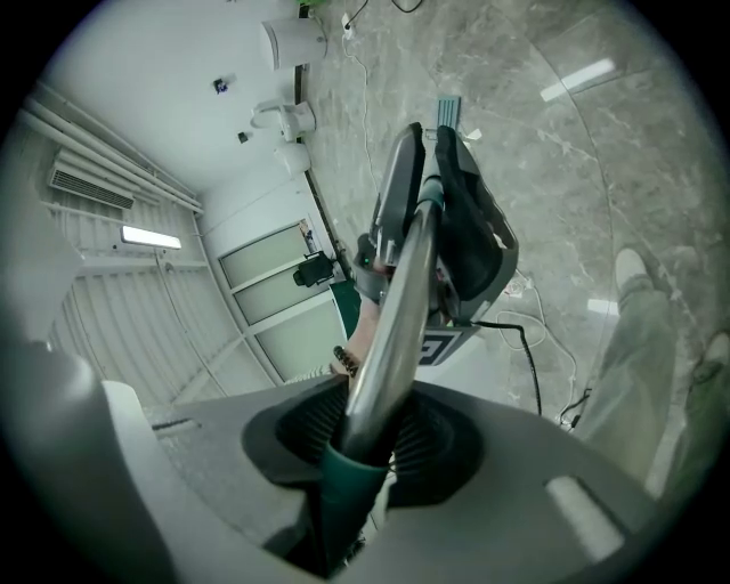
The surface at (370, 196) or the surface at (212, 285), farther from camera?
Answer:
The surface at (212, 285).
Can you tell if the surface at (338, 222) is closer to the camera than the surface at (258, 261)?
Answer:
Yes.
Please tell me the depth of the surface at (294, 374) as seen from the camera. Answer in meters.
Answer:
Around 3.77 metres.
Guess how far the surface at (290, 228) is from the lens. Answer in meters.
Answer:
Around 3.47 metres.
